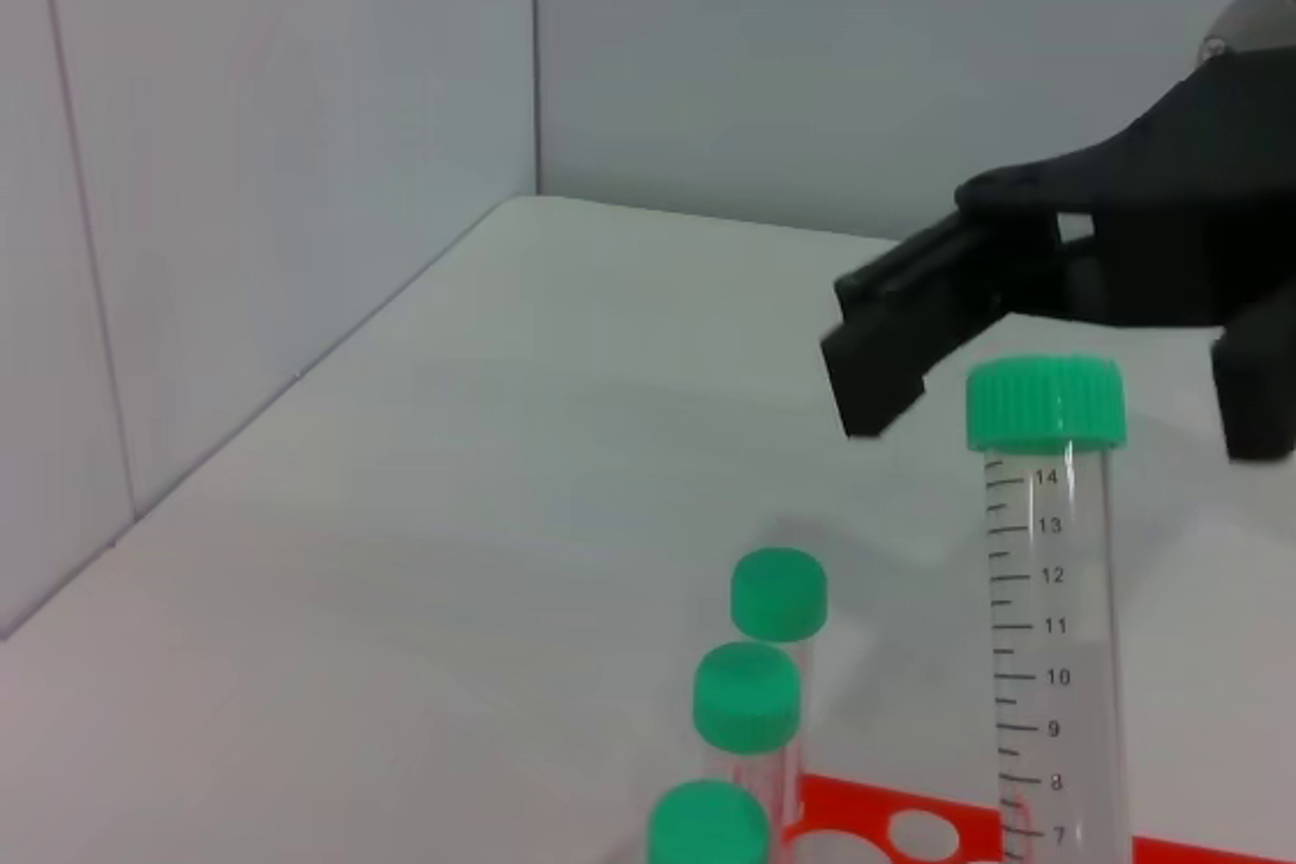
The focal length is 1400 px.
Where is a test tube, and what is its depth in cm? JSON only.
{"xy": [705, 830], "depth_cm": 23.4}
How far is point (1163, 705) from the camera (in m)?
0.45
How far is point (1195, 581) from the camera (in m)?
0.51
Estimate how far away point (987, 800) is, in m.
0.41
